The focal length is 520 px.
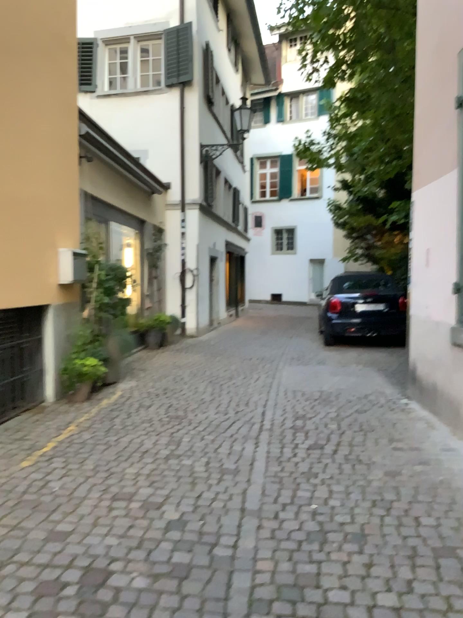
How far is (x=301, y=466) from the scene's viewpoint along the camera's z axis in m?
3.50

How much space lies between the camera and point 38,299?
184 inches

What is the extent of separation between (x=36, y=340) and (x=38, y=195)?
4.33 ft

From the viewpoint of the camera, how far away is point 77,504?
2.87 m

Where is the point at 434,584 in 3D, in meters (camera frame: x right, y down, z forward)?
(0.85, 1.18, 2.16)

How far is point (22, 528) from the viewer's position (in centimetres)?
259

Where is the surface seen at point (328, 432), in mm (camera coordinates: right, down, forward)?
(795, 1059, 4215)

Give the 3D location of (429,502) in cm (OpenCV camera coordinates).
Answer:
(112, 113, 291)

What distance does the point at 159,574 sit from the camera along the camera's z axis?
222 cm

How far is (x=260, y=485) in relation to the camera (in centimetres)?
318

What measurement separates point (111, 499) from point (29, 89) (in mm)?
3474

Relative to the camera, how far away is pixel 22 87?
170 inches

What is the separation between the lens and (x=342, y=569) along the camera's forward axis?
226 centimetres

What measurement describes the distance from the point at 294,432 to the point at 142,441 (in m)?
1.23

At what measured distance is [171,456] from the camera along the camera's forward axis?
12.0 ft

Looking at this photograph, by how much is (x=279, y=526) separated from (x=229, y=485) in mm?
584

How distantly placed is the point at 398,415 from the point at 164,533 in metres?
2.76
